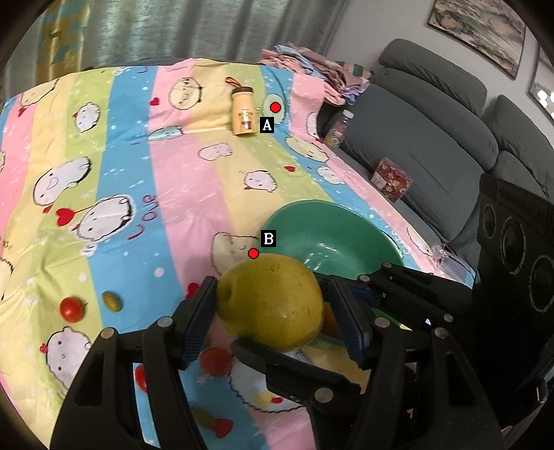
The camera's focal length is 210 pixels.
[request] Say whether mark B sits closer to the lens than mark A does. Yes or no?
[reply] yes
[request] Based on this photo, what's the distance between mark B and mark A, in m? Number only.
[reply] 0.545
